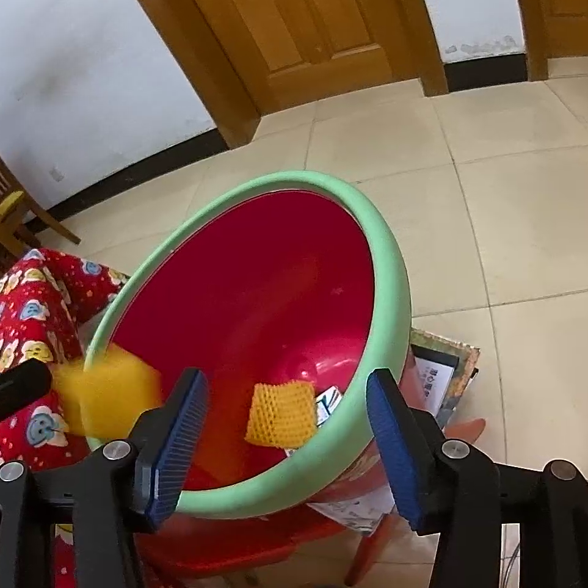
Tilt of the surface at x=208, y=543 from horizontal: 76 degrees
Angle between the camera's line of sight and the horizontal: 47 degrees
